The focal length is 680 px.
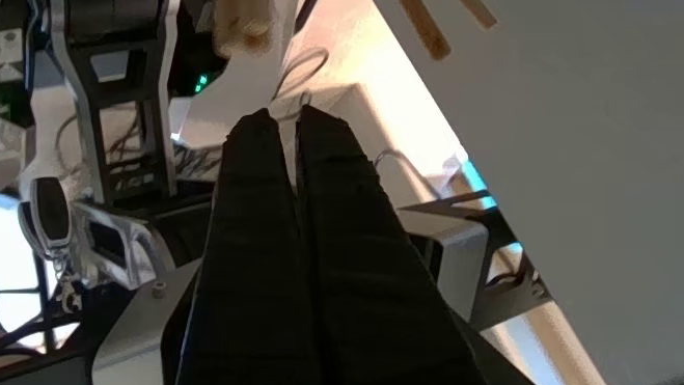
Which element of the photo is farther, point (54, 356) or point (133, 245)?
point (133, 245)

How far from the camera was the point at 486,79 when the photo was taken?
0.725ft

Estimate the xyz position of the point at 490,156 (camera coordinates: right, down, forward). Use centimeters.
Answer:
(4.6, -1.2, 22.5)

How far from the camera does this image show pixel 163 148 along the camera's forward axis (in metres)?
0.900

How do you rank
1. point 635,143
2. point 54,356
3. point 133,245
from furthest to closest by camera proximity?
point 133,245, point 54,356, point 635,143

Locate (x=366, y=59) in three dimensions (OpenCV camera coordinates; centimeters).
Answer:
(5.0, -30.7, 157.6)

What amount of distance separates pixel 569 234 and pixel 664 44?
0.059m

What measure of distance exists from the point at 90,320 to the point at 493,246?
0.356 m

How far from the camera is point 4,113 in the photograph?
794 mm

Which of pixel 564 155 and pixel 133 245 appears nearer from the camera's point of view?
pixel 564 155

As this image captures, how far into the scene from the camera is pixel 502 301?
71.2cm

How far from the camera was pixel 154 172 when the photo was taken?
90.6 cm

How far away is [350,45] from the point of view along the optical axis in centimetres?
147.1

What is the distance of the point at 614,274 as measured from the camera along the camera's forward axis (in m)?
0.211

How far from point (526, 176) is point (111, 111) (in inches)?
29.03

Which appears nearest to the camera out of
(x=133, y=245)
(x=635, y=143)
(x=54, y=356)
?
(x=635, y=143)

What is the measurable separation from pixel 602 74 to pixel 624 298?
0.065 metres

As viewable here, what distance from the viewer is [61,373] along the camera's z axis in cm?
42.5

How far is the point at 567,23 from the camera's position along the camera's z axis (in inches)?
8.03

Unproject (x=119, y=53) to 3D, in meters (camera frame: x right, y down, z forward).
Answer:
(-0.281, -0.176, 0.812)

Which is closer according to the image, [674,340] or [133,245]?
[674,340]

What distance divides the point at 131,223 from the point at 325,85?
102.2cm
